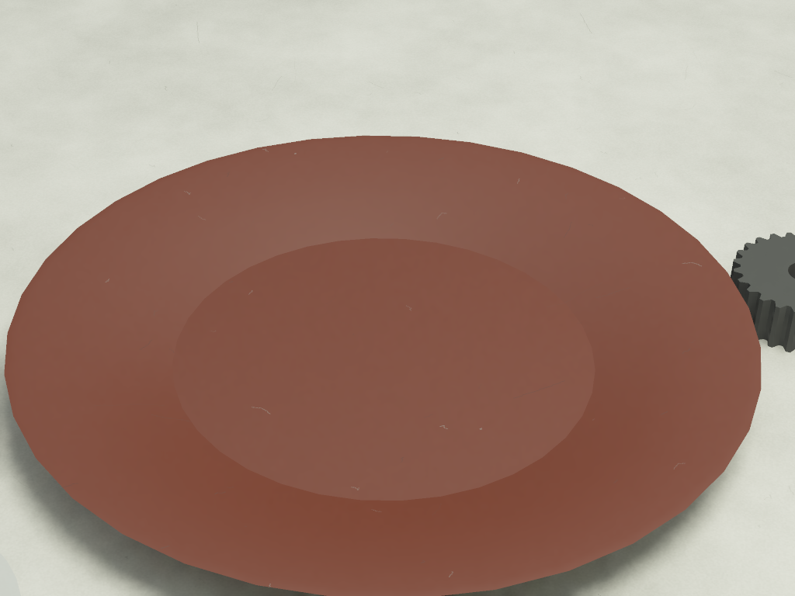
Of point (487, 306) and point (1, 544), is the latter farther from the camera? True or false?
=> false
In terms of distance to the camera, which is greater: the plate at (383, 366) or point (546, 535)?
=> plate at (383, 366)
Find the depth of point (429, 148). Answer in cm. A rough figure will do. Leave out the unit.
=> 57
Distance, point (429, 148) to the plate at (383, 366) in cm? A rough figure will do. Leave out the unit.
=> 12
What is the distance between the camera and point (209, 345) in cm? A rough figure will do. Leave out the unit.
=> 49
